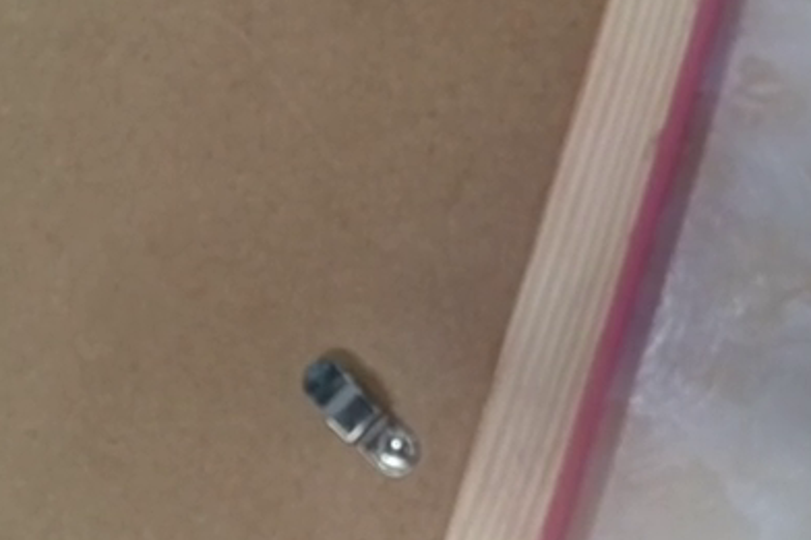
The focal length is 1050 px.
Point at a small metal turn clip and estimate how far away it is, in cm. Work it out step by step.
Location: (358, 414)
Edge pixels: (309, 364), (408, 470)
Size in pixels = √((408 - 309)² + (470 - 364)²) = 145 px
Real size ≈ 2.5 cm
Depth = focal length · real size / size in pixels = 1050 · 2.5 / 145 = 18.1 cm
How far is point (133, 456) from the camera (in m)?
0.187
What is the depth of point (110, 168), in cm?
19.2
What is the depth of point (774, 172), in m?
0.172
